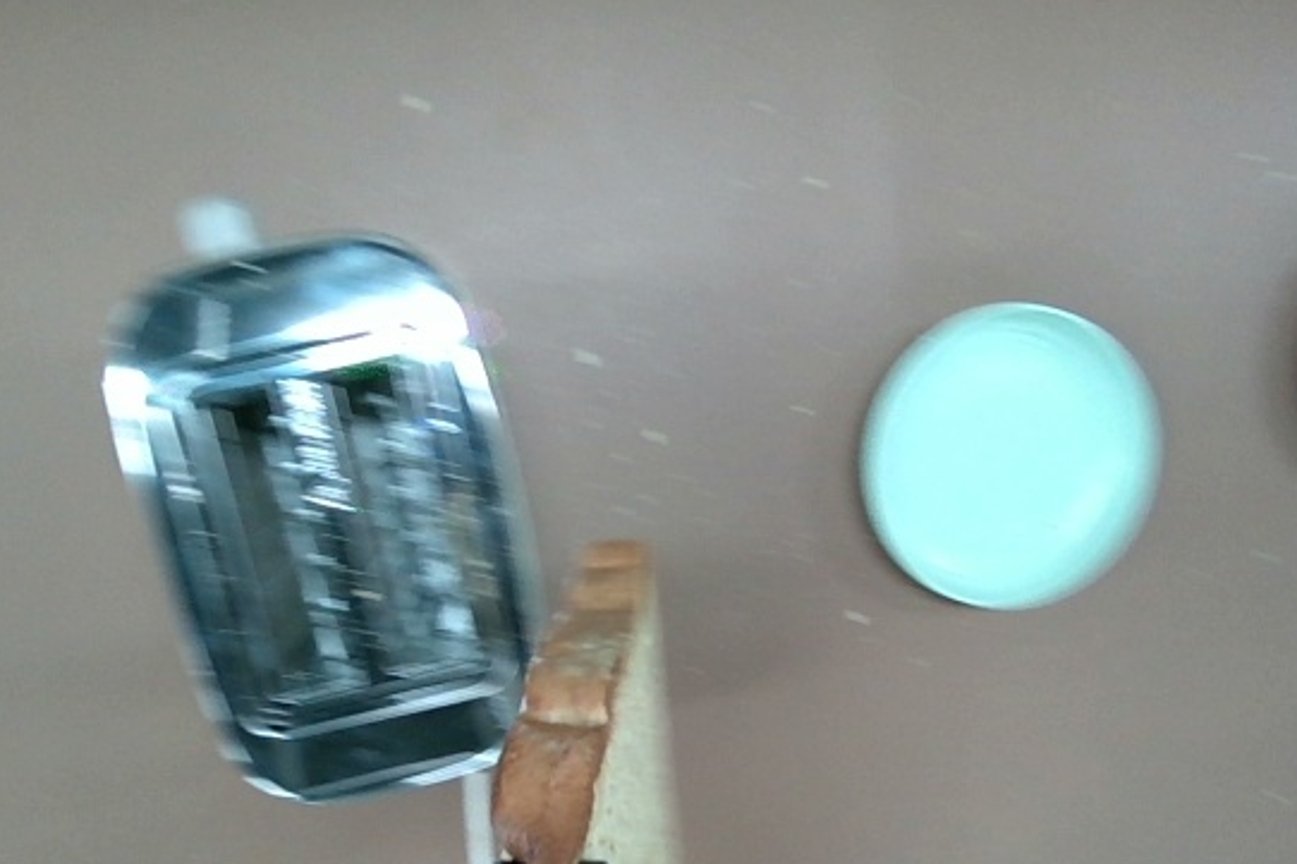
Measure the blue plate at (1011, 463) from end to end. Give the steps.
True size: about 20.1 cm
Edge pixels: (1011, 305), (1011, 609)
Apparent size = 609 - 305 = 304 px
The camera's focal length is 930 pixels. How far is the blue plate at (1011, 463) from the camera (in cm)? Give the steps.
Depth = focal length * true size / apparent size = 930 * 20.1 / 304 = 61.5 cm
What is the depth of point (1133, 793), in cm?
68.4
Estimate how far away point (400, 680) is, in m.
0.420
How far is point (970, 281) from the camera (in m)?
0.604
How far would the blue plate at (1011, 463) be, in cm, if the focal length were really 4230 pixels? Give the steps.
Depth = focal length * true size / apparent size = 4230 * 20.1 / 304 = 279.7 cm
